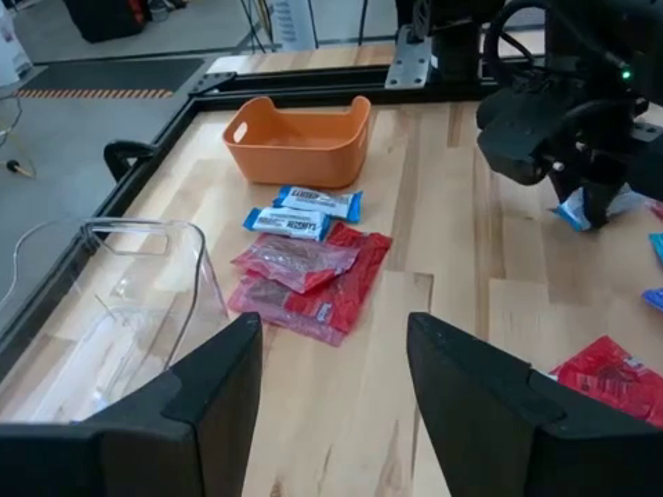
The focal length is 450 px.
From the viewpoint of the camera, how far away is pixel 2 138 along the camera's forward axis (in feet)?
8.983

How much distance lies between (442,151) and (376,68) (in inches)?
7.84

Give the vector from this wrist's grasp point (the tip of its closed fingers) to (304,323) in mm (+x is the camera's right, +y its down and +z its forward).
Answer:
(-24, 42, 260)

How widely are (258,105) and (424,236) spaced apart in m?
0.263

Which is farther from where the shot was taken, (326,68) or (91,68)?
(91,68)

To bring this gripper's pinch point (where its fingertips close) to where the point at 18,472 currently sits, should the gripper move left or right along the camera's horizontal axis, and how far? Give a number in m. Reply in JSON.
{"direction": "left", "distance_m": 0.026}

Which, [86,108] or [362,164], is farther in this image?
[86,108]

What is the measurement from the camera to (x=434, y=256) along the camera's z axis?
1.329 ft

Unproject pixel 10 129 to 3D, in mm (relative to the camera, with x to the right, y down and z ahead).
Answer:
(-2152, -803, 2816)

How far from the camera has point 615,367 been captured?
1.016ft

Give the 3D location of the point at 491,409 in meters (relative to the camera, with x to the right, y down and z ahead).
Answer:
(0.025, 0.025, 0.071)

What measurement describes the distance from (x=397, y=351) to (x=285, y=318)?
9.6 centimetres

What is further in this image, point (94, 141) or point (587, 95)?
point (94, 141)

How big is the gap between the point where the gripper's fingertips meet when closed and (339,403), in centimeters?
23.2

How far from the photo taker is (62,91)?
3074 millimetres

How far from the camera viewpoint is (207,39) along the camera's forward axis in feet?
10.767

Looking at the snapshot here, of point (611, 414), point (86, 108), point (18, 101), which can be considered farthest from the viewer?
point (18, 101)

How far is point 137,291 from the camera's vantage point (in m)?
0.427

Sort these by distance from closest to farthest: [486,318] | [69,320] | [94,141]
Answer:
[486,318]
[69,320]
[94,141]

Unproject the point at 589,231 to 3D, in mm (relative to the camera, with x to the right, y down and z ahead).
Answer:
(220, -15, 400)

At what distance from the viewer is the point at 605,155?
33.4 cm

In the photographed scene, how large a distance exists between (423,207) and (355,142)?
0.093 meters

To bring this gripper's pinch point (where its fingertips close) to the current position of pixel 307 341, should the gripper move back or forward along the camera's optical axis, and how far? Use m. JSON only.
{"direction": "forward", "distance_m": 0.252}

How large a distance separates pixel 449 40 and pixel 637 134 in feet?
0.910

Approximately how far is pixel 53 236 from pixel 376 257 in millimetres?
366

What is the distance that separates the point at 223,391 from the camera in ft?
0.224

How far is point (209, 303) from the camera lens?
39.4 cm
